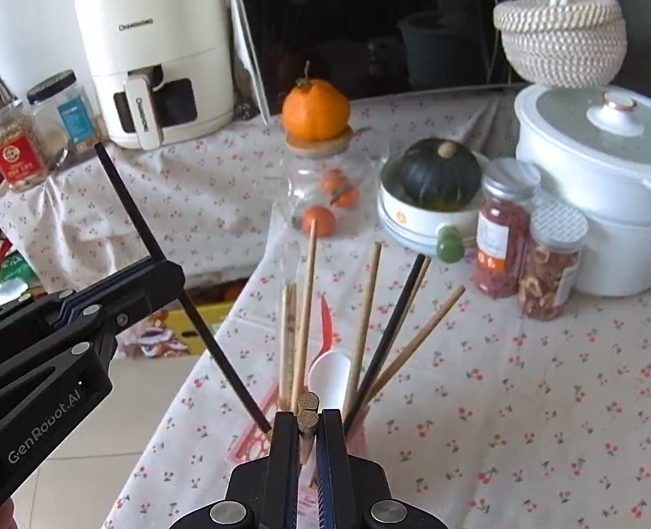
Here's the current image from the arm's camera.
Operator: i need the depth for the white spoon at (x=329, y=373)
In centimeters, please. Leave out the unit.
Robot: 28.9
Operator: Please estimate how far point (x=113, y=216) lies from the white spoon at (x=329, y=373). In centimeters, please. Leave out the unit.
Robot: 57.1
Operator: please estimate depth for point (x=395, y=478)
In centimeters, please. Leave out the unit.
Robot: 35.1
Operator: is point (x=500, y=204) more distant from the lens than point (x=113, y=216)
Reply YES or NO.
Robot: NO
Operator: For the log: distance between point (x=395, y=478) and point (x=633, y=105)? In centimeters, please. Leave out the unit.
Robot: 45.2
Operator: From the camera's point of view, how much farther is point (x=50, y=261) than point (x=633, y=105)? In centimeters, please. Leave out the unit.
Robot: 37.4
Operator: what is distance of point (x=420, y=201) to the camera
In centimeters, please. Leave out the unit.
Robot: 52.0
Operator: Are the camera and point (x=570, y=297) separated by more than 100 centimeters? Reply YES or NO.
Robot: NO
